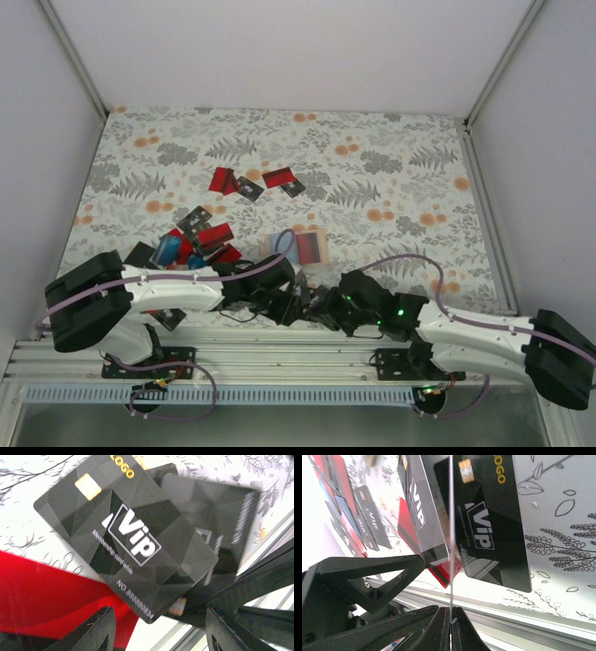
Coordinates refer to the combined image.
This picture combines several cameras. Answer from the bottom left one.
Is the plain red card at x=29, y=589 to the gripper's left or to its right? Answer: left
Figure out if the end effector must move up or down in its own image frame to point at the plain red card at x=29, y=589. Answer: up
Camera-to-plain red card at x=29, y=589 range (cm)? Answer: 8.7 cm
